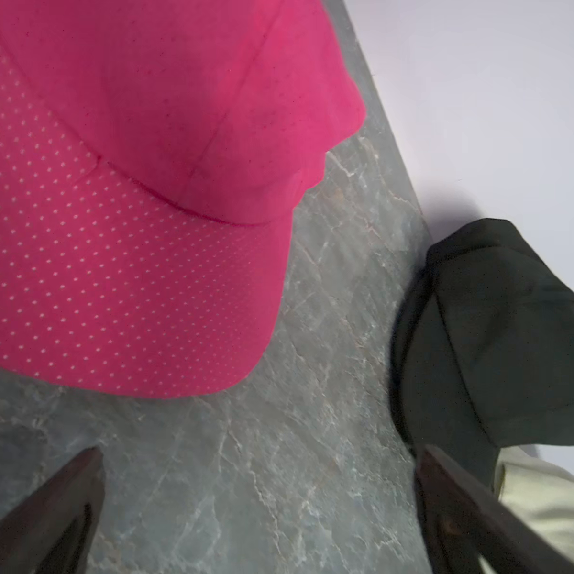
### Which horizontal direction does the black cap near [501, 353] take toward the brim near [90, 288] in this image, right or left?
left

### Would a 3 inches forward shift leave the gripper's fingertips beyond the brim?
Yes

### If the gripper moves 10 inches straight forward, do its fingertips overshoot the position level with the black cap near [501, 353]?
Yes

